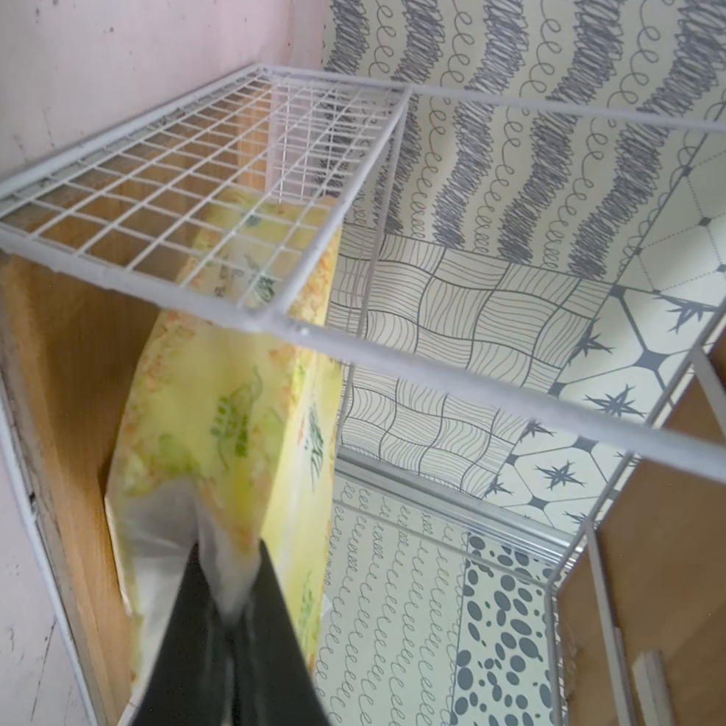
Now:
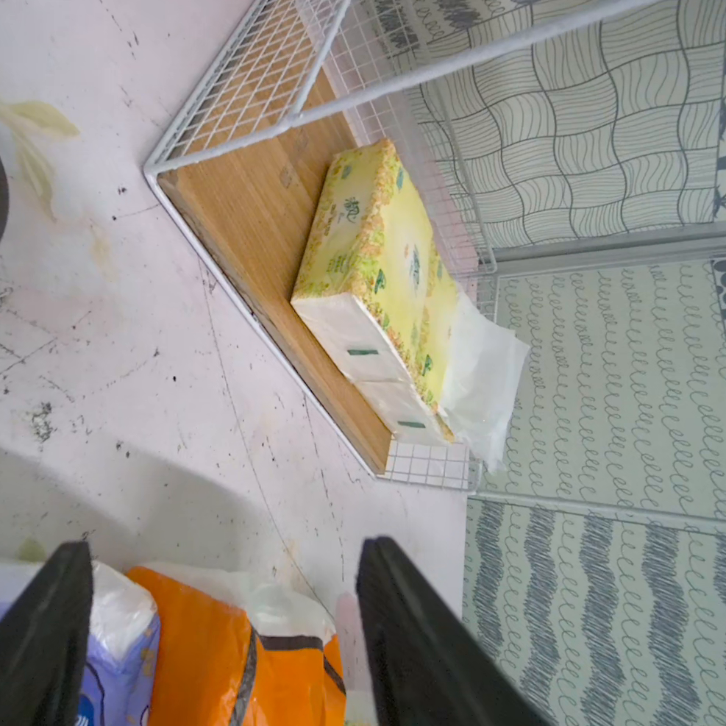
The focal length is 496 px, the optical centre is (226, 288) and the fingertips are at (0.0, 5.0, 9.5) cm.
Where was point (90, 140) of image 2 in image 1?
out of view
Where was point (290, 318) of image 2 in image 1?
[89, 516]
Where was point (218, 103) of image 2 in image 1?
[139, 177]
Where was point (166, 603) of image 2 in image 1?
out of view
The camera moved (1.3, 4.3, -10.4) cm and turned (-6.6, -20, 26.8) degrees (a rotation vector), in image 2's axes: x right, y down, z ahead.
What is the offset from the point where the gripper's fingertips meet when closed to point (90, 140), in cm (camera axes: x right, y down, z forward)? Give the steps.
In image 1: out of view, so can't triangulate
Depth ≈ 21.8 cm
Right of the camera ≈ -6.0 cm
Down from the camera ≈ -6.1 cm
Offset = (right, down, depth) − fingertips = (-6.0, -6.1, 21.8) − (0.0, 5.0, 9.5) = (-6.0, -11.1, 12.3) cm
Would closing now pinch that exact spot? no
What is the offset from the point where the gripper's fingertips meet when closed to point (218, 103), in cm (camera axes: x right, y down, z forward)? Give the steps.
In image 1: (139, 177)
Lens distortion: small, but non-square pixels can throw off triangulation
Depth ≈ 26.6 cm
Right of the camera ≈ -0.4 cm
Down from the camera ≈ -9.3 cm
Offset = (right, down, depth) − fingertips = (-0.4, -9.3, 26.6) − (0.0, 5.0, 9.5) = (-0.4, -14.3, 17.1) cm
Would closing now pinch that exact spot? no
